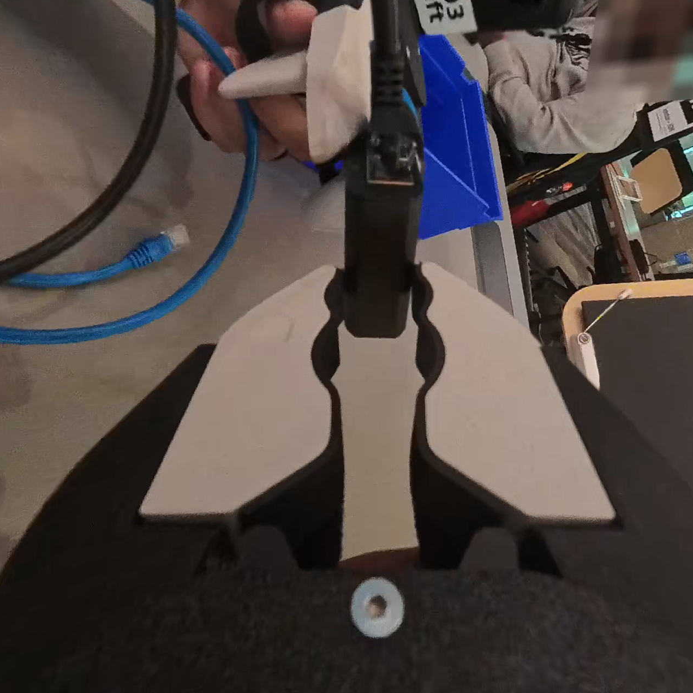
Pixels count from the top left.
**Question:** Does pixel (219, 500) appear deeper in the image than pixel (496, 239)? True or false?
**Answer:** false

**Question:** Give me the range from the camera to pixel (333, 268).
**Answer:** 4.8 inches

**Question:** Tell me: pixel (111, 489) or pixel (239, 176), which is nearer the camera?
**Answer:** pixel (111, 489)

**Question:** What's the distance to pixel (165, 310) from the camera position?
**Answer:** 9.8 inches

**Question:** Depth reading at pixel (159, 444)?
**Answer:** 3.0 inches

